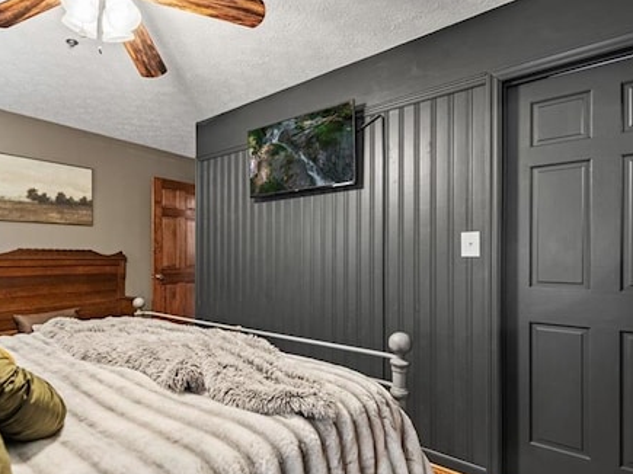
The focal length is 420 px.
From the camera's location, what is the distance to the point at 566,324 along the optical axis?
2.14 m

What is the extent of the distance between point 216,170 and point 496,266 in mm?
2422

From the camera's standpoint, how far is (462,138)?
2.40 metres

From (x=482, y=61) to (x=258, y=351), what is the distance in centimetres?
189

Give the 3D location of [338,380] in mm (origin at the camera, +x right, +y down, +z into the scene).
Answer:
(72, 520, 1494)

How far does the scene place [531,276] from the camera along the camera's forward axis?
7.36 feet

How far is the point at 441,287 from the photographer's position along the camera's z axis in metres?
2.41

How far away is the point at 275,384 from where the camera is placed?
132 cm

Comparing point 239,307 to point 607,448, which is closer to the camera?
point 607,448

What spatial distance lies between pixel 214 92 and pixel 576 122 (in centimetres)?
232

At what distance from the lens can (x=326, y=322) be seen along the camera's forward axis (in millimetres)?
2854

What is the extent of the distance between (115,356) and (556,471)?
213 cm

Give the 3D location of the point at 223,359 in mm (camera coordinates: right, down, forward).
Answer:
(-357, 467, 1517)

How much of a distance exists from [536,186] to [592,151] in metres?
0.26

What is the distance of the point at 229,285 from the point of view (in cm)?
347

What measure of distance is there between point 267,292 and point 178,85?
1.69 m

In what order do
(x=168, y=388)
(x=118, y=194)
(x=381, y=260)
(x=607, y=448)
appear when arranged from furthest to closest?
(x=118, y=194), (x=381, y=260), (x=607, y=448), (x=168, y=388)

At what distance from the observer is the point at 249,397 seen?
3.94ft

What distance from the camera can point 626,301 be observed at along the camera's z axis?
6.58 feet

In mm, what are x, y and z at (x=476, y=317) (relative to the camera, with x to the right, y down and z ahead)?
(824, 433, 2292)

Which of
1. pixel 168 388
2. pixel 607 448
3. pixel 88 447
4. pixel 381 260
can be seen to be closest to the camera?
pixel 88 447

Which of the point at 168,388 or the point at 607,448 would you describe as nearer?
the point at 168,388

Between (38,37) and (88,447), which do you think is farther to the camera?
(38,37)
